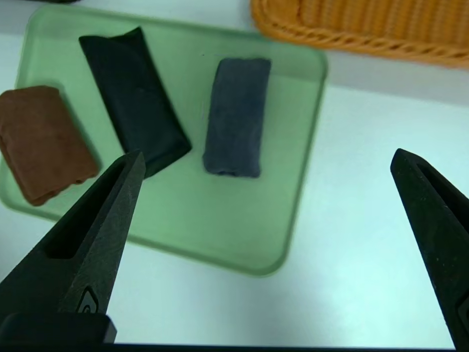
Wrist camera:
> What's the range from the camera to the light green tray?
around 38.5 centimeters
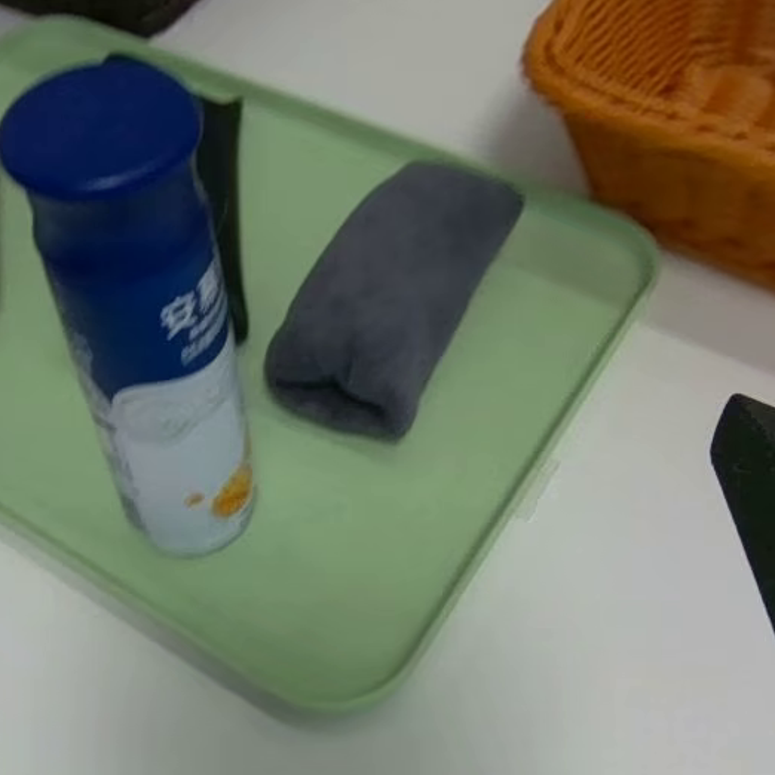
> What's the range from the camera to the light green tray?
around 34.9 centimeters
